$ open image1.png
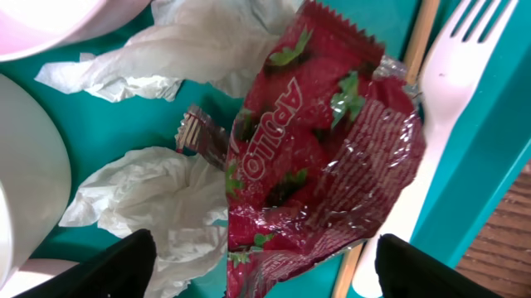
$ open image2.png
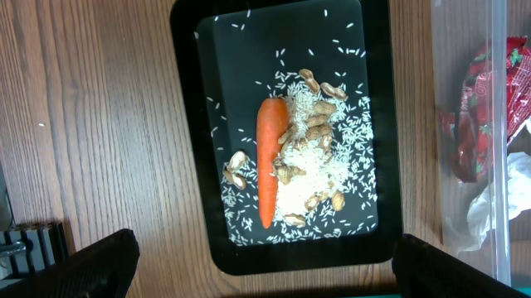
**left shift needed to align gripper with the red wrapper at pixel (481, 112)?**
no

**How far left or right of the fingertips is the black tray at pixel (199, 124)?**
left: 6.9 centimeters

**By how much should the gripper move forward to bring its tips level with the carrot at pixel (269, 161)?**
16.0 centimeters

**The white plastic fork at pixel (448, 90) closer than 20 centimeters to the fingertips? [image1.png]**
yes

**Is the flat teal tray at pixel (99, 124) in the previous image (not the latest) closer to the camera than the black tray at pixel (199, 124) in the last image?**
yes

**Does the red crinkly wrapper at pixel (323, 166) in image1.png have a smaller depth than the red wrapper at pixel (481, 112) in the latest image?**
yes

